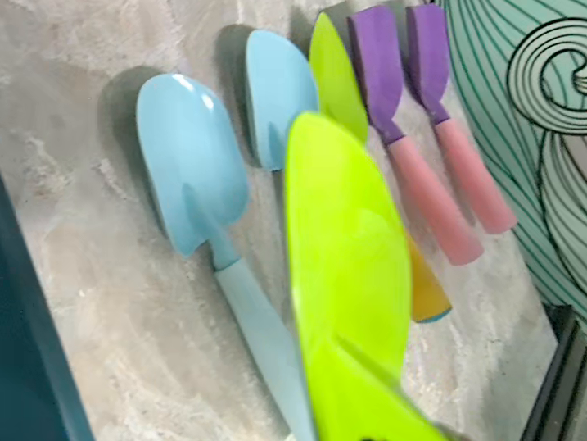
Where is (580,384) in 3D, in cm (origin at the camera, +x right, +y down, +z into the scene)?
(27.0, 14.8, 69.3)

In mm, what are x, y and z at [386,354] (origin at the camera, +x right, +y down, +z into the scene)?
(22, 33, 170)

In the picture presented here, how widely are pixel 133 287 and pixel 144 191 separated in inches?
1.75

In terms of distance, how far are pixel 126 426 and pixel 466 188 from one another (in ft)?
1.33

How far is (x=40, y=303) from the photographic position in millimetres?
143

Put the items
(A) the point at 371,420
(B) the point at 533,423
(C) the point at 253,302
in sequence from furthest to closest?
1. (B) the point at 533,423
2. (C) the point at 253,302
3. (A) the point at 371,420

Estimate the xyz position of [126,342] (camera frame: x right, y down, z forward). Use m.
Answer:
(-0.074, 0.051, 0.242)

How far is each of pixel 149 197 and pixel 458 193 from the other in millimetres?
370

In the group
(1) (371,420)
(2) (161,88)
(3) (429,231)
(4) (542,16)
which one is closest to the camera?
(1) (371,420)

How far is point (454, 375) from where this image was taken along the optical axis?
0.49 meters

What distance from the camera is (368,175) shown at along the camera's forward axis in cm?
17.9

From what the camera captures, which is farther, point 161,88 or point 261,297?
point 261,297

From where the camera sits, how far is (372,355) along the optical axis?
16.5 cm

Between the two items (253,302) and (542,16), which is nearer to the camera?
(253,302)

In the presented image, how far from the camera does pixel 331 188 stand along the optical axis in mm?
167

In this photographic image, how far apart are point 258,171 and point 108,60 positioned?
116 mm

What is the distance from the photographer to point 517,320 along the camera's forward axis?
2.006 ft

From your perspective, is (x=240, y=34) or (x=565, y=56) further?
(x=565, y=56)

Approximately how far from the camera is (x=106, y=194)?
246 mm

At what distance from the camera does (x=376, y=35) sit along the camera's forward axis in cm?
46.1

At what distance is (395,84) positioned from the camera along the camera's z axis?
0.49m

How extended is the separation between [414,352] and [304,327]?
0.31 m

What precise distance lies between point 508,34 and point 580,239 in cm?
21.8
